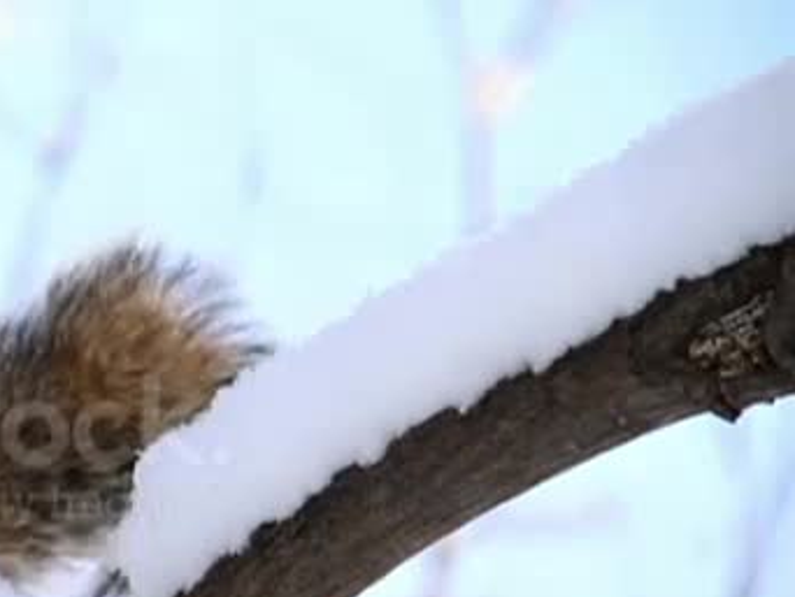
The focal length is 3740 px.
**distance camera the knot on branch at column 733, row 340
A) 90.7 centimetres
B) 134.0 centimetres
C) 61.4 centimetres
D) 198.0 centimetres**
B

